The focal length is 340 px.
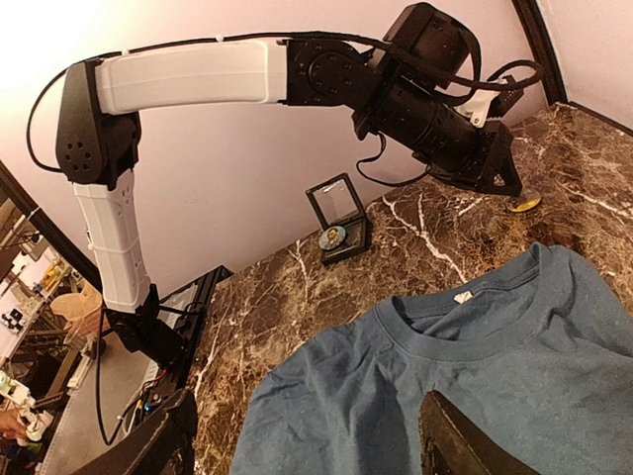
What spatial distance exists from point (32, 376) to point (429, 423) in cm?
345.4

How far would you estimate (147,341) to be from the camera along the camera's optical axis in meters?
0.451

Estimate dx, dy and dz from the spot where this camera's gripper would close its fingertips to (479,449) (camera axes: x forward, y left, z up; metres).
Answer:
(-0.035, -0.038, 0.005)

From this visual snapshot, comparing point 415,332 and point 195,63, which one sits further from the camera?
point 415,332

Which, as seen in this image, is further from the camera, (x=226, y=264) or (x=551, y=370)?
(x=226, y=264)

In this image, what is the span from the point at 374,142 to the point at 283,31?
227 millimetres

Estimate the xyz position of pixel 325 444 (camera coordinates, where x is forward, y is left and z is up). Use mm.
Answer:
(258, -16, -180)

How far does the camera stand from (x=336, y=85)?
25.2 centimetres

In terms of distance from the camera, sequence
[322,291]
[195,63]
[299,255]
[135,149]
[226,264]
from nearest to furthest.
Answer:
[195,63] → [135,149] → [322,291] → [299,255] → [226,264]

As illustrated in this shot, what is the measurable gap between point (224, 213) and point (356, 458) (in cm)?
49.5

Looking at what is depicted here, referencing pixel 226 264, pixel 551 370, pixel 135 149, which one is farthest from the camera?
pixel 226 264

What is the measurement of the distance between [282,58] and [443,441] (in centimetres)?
26.3

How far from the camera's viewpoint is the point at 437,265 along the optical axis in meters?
0.351

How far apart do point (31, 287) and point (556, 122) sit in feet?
11.840

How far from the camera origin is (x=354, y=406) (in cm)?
24.9

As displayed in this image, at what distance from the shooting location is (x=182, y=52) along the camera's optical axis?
24.1cm

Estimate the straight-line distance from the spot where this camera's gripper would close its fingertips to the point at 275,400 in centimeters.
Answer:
26.5

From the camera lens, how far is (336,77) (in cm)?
24.8

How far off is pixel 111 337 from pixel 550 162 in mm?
988

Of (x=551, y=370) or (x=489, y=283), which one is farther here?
(x=489, y=283)

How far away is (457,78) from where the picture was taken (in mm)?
248

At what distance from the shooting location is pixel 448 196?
1.396 ft

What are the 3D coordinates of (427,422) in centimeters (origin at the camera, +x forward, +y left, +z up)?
(8.5, -3.5, -5.4)

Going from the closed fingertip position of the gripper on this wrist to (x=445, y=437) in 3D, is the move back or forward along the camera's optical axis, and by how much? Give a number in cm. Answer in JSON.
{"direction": "back", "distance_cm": 2.2}

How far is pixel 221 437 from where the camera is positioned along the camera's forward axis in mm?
336

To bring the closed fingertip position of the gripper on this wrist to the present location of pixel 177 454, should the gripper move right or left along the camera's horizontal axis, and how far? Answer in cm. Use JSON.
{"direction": "left", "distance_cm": 3.7}

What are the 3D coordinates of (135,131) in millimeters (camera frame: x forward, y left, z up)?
(327, 189, 117)
